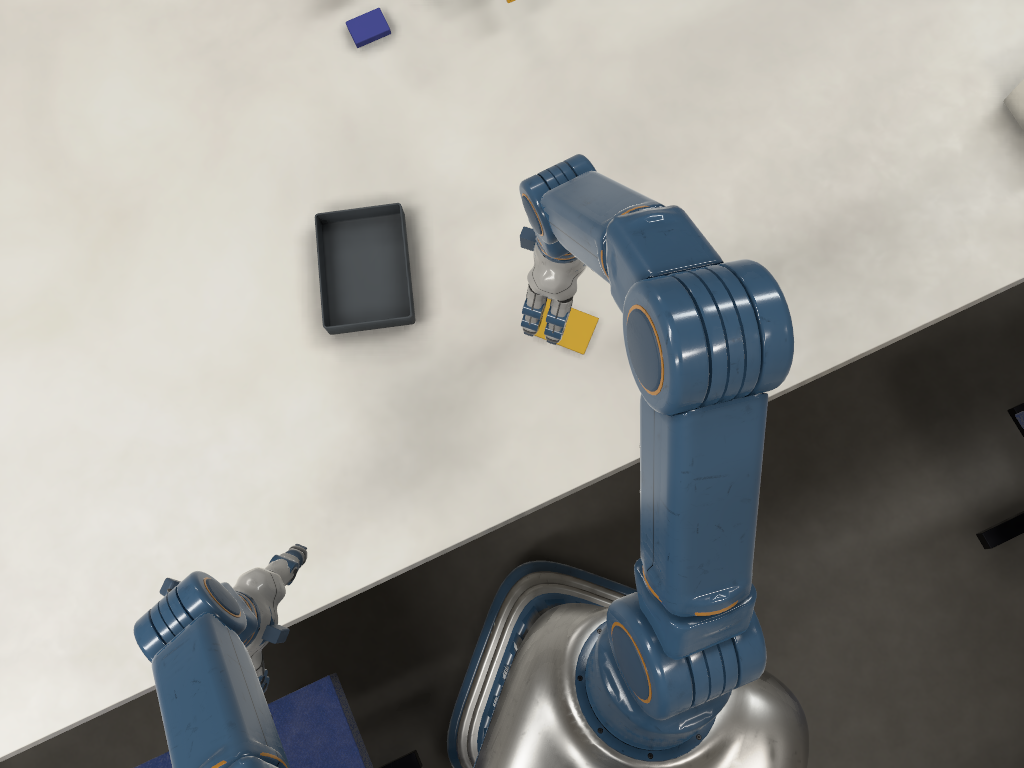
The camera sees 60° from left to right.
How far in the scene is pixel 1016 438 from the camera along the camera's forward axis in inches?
77.70

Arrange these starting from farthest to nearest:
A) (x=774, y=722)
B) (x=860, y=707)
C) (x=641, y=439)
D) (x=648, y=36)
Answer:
(x=860, y=707) > (x=648, y=36) > (x=774, y=722) > (x=641, y=439)

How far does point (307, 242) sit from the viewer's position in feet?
4.383

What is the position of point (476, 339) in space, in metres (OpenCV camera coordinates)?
(-0.052, -0.065, 1.289)

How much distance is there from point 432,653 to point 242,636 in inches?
45.84

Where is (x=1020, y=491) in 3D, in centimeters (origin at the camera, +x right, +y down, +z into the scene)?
(112.0, 23.7, 194.7)

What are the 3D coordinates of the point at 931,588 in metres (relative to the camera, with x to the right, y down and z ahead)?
(0.906, 0.442, 1.908)

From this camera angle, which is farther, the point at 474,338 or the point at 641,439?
the point at 474,338

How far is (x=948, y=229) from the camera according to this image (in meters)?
1.296

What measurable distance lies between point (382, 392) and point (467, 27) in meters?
0.607

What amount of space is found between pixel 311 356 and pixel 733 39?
0.817m

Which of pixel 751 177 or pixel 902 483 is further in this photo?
pixel 902 483

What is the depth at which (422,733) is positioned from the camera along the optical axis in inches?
74.22

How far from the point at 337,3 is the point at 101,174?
463 millimetres

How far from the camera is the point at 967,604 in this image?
1897 mm

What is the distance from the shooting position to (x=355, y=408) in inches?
50.12

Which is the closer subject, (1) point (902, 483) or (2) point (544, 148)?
(2) point (544, 148)

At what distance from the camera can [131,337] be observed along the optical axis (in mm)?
1313

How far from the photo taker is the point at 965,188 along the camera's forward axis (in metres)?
1.310

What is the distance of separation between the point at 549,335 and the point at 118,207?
746mm

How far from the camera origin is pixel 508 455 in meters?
1.248

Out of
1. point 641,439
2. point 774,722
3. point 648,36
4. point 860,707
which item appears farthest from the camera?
point 860,707

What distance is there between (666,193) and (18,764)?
1.801 meters
